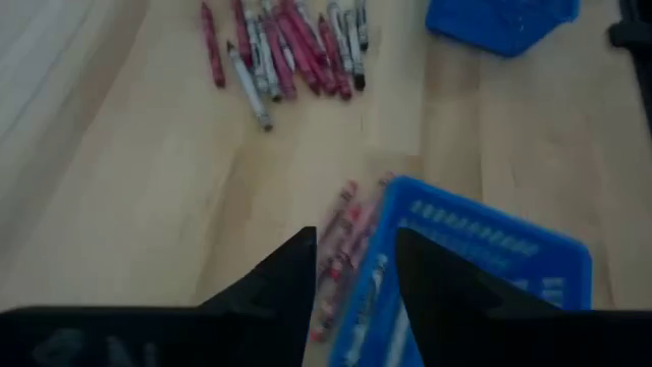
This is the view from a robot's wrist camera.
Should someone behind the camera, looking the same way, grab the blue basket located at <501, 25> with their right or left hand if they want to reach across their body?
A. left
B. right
A

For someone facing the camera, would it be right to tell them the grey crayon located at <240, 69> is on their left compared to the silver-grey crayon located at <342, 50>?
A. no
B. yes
A

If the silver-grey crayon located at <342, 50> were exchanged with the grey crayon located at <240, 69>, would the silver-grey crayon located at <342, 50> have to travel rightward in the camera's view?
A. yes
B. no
B

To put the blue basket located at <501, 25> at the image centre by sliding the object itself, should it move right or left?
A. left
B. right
A

